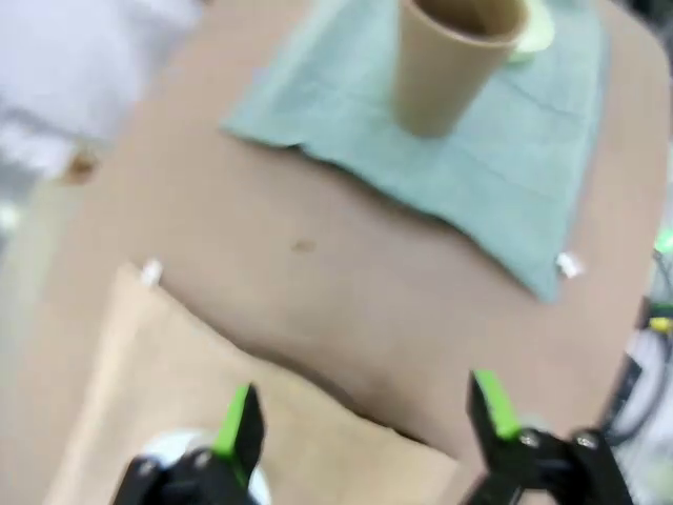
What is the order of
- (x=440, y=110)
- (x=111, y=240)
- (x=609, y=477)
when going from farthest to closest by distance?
(x=111, y=240) > (x=440, y=110) > (x=609, y=477)

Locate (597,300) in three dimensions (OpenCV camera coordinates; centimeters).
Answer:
(27.1, 4.3, 33.1)

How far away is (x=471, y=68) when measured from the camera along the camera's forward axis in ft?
0.733

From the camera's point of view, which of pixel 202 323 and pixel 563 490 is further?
pixel 202 323

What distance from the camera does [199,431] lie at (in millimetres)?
302

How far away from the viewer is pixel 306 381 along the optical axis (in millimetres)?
306

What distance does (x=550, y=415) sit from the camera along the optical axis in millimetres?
316

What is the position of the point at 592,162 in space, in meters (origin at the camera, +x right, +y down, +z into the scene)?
(0.287, -0.108, 0.353)

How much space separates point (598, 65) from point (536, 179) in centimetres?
20.7

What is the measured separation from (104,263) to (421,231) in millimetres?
308

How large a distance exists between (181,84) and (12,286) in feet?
4.880

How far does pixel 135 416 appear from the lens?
0.300m

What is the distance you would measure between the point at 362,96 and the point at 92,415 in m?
0.419

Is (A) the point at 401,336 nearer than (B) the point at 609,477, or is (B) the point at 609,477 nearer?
(B) the point at 609,477

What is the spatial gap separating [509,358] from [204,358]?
274 mm

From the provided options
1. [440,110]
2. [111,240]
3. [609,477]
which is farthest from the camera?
[111,240]

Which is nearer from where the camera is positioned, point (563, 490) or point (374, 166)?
point (563, 490)

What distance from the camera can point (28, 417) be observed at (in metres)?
0.306

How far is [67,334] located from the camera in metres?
0.321

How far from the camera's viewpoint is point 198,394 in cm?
30.5

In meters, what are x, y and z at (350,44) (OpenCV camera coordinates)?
(0.015, -0.224, 0.358)

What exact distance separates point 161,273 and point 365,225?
194mm

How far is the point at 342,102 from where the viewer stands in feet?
1.147
